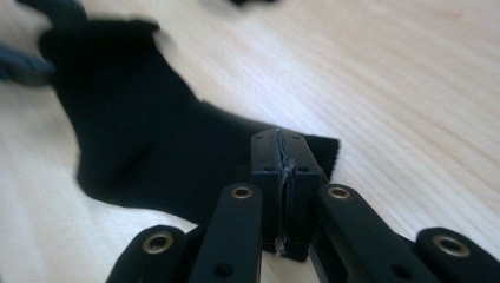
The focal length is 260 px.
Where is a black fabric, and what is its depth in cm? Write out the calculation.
Pixel: (165, 145)
Endpoints: (79, 180), (174, 70)
Size in pixels = sqrt((174 - 79)**2 + (180 - 70)**2) = 145 px
Real size ~ 9.7 cm
Distance from the camera = focal length * real size / size in pixels = 260 * 9.7 / 145 = 17.4 cm
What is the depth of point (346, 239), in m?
0.055
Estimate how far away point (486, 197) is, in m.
0.143
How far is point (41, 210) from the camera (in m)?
0.154
